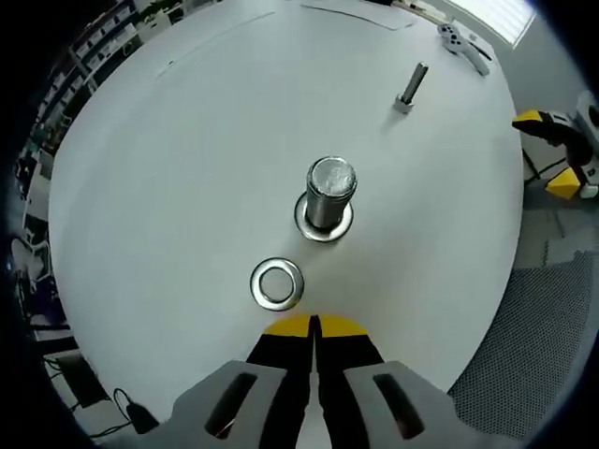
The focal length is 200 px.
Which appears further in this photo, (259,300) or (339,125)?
(339,125)

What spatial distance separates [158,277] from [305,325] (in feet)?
0.425

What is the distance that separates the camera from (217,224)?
0.137 metres

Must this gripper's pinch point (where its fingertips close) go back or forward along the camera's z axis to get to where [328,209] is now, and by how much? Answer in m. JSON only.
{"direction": "back", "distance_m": 0.039}

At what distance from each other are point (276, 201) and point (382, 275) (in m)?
0.092

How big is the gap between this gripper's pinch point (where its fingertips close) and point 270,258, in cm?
3.9

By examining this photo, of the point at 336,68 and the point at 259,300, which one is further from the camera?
the point at 336,68

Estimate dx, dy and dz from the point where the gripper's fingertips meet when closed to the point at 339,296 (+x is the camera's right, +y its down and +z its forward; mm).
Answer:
(22, -4, 4)

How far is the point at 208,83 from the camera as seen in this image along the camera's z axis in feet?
0.562

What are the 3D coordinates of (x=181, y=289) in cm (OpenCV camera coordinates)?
(-10.2, 4.8, 12.6)

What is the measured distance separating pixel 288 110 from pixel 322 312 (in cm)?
17.1

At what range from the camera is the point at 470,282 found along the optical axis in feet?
0.426

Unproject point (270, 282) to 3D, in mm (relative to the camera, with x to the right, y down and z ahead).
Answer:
(-27, 37, 129)

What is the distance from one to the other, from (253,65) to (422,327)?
329 millimetres

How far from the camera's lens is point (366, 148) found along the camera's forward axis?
15.2 cm

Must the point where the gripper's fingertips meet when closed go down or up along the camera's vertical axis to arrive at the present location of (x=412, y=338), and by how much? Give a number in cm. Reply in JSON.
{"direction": "down", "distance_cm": 3.5}

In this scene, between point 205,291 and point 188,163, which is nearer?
point 205,291

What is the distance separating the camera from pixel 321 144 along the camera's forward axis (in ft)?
0.496

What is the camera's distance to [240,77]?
172 millimetres

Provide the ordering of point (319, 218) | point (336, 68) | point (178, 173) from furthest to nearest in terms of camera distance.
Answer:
point (336, 68) → point (178, 173) → point (319, 218)

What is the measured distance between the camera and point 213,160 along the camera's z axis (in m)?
0.148

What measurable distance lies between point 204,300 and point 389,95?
260mm

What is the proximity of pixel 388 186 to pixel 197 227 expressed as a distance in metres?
0.152

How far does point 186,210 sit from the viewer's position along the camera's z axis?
13.9 cm

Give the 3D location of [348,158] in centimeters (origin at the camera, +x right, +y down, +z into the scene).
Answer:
(3.0, -5.5, 14.9)

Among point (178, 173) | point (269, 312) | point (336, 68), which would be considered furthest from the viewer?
point (336, 68)

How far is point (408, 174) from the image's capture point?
0.148 m
